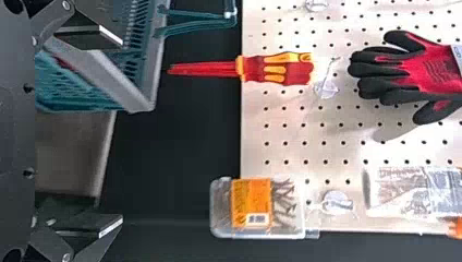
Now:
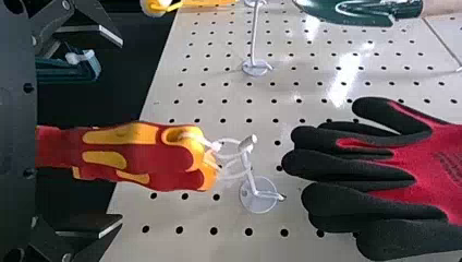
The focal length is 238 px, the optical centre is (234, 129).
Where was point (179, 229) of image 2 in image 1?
[283, 108]
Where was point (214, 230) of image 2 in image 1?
[302, 107]
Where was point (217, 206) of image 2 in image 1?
[302, 96]
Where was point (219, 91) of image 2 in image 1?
[292, 25]
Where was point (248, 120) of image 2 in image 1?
[314, 45]
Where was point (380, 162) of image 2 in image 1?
[395, 67]
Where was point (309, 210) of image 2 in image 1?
[360, 88]
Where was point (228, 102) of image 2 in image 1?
[299, 33]
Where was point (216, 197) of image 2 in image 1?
[301, 91]
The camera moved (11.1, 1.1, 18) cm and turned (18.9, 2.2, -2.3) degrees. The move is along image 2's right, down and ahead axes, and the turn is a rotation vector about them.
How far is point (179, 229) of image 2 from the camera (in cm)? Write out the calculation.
Match in image 1: (283, 108)
Lens distortion: small
With the camera's turn undone = (283, 108) rotated by (-18.9, -2.2, 2.3) degrees = (274, 189)
Disparity in x = 274 - 179 = 95 px
Pixels from centre = 274 - 234 = 40 px
Depth = (focal length × move right - pixels from centre × move ahead) / disparity = (238 × 11.1 - 40 × 18) / 95 = (2641.8 - 720) / 95 = 1921.8 / 95 = 20.2 cm
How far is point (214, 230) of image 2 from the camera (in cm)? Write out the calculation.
Match in image 1: (302, 107)
Lens distortion: small
With the camera's turn undone = (302, 107) rotated by (-18.9, -2.2, 2.3) degrees = (293, 189)
Disparity in x = 293 - 214 = 79 px
Pixels from centre = 293 - 234 = 59 px
Depth = (focal length × move right - pixels from centre × move ahead) / disparity = (238 × 11.1 - 59 × 18) / 79 = (2641.8 - 1062) / 79 = 1579.8 / 79 = 20.0 cm
